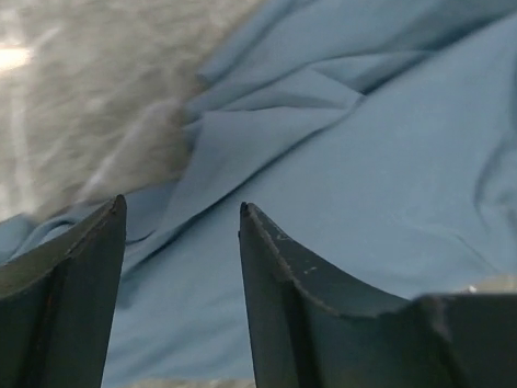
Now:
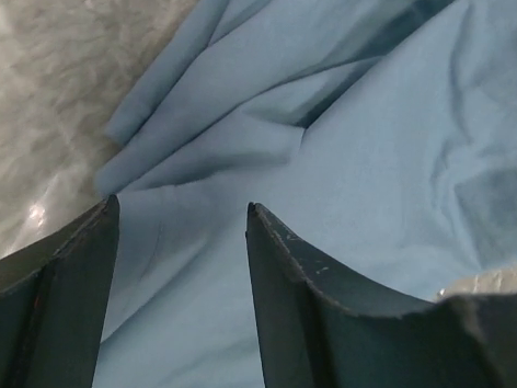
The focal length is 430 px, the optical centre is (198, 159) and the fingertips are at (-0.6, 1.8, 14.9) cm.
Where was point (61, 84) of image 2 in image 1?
[169, 32]
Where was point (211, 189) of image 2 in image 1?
[278, 121]
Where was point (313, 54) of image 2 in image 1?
[373, 38]
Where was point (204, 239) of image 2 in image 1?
[260, 164]
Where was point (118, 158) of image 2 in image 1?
[205, 94]
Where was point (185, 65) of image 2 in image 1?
[266, 30]
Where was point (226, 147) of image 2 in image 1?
[296, 91]
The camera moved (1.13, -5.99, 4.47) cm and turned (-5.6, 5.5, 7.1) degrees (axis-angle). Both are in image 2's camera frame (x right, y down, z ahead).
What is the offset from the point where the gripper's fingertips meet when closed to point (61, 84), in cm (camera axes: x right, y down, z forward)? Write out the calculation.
Same point in image 1: (169, 32)
Lens distortion: small
Without the rotation = (169, 32) rotated by (5.6, -5.5, -7.1) degrees = (106, -10)
Disparity in y = -10 − 84 = -94 px
Pixels from centre = -10 − 159 = -169 px
Depth = (focal length × move down − pixels from centre × move ahead) / disparity = (430 × (-5.99) − (-169) × 4.47) / (-94) = (-2575.7 − (-755.43)) / (-94) = -1820.27 / (-94) = 19.4 cm
Right of the camera = (x − centre x) × depth / focal length = (61 − 198) × 19.4 / 430 = -6.2 cm
Down from the camera = (y − centre y) × depth / focal length = (84 − 159) × 19.4 / 430 = -3.4 cm
Offset = (right, down, depth) − fingertips = (-6.2, -3.4, 19.4) − (-0.6, 1.8, 14.9) = (-5.6, -5.2, 4.5) cm
Is that point where the fingertips would close? no
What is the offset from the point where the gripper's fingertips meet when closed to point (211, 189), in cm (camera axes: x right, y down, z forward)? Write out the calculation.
Same point in image 1: (278, 121)
Lens distortion: small
Without the rotation = (278, 121) rotated by (5.6, -5.5, -7.1) degrees = (229, 72)
Disparity in y = 72 − 189 = -117 px
Pixels from centre = 72 − 159 = -87 px
Depth = (focal length × move down − pixels from centre × move ahead) / disparity = (430 × (-5.99) − (-87) × 4.47) / (-117) = (-2575.7 − (-388.89)) / (-117) = -2186.81 / (-117) = 18.7 cm
Right of the camera = (x − centre x) × depth / focal length = (211 − 198) × 18.7 / 430 = 0.6 cm
Down from the camera = (y − centre y) × depth / focal length = (189 − 159) × 18.7 / 430 = 1.3 cm
Offset = (right, down, depth) − fingertips = (0.6, 1.3, 18.7) − (-0.6, 1.8, 14.9) = (1.2, -0.5, 3.8) cm
Is that point where the fingertips would close? no
